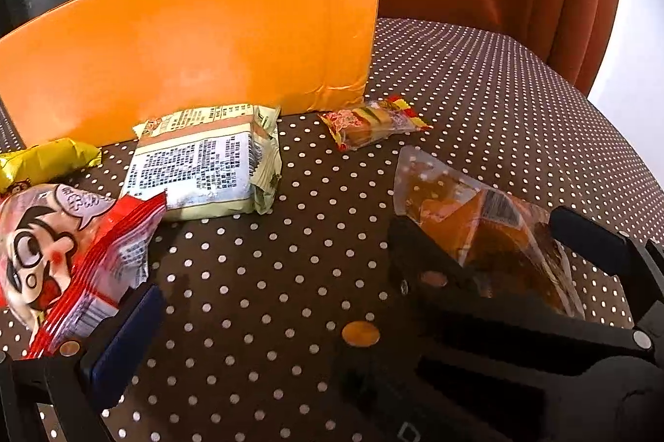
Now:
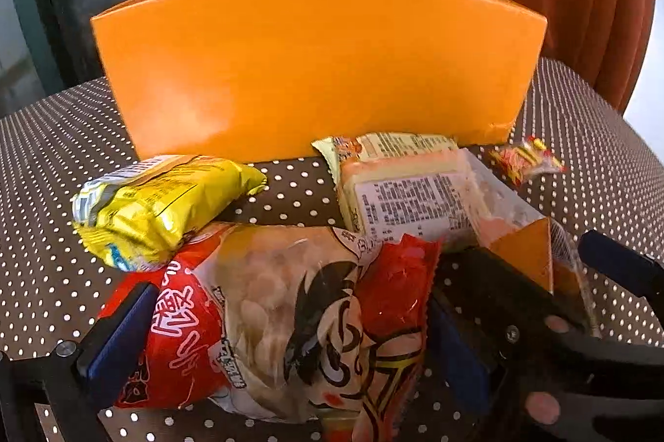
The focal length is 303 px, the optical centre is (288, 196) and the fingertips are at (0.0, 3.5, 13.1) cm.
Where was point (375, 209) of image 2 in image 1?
[136, 176]
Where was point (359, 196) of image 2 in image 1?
[132, 165]
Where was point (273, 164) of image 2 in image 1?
[114, 146]
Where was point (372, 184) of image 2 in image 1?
[146, 154]
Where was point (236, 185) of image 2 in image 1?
[70, 155]
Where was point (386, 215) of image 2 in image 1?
[142, 180]
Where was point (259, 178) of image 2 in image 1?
[92, 152]
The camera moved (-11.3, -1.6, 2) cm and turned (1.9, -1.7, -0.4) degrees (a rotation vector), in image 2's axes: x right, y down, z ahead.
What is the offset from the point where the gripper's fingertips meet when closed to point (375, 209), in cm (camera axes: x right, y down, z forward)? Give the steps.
Same point in image 1: (136, 176)
Lens distortion: too large to triangulate
Depth by eye ≈ 12.5 cm
Right of the camera = (x − centre x) × depth ÷ focal length = (375 − 288) × 12.5 ÷ 303 = 3.6 cm
Down from the camera = (y − centre y) × depth ÷ focal length = (209 − 196) × 12.5 ÷ 303 = 0.5 cm
Offset = (right, down, depth) − fingertips = (3.6, 0.5, 12.5) − (0.0, 3.5, 13.1) = (3.6, -3.0, -0.6) cm
Between the fingers? no
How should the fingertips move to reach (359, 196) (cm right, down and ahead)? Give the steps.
Same point in image 1: (132, 165)
Lens distortion: too large to triangulate
Depth by eye ≈ 12.9 cm
Right of the camera = (x − centre x) × depth ÷ focal length = (359 − 288) × 12.9 ÷ 303 = 3.0 cm
Down from the camera = (y − centre y) × depth ÷ focal length = (196 − 196) × 12.9 ÷ 303 = 0.0 cm
Offset = (right, down, depth) − fingertips = (3.0, 0.0, 12.9) − (0.0, 3.5, 13.1) = (3.0, -3.5, -0.2) cm
Between the fingers? no
